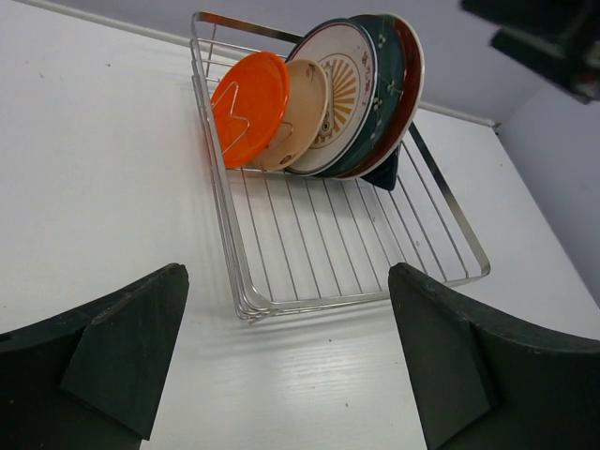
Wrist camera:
### how far away is the point at (106, 55) from the camera in this shot
Measure in meters.
about 0.506 metres

### how far away is the point at (156, 360) from the camera in this shot
Measure in meters.
about 0.119 metres

### how far away is the point at (293, 127) from the camera in this shot
Measure in meters.
about 0.461 metres

### how far away is the point at (68, 285) from the camera in this shot
Measure in meters.
about 0.338 metres

### how far away is the point at (220, 232) from the camera in this shot
Measure in meters.
about 0.434 metres

### how far away is the point at (369, 374) from the camera in this shot
Measure in meters.
about 0.418 metres

### How distant is the point at (369, 374) from the point at (106, 55)? Measure in meters.
about 0.545 metres

### camera to the point at (92, 374) distance pls
Measure in meters.
about 0.084 metres

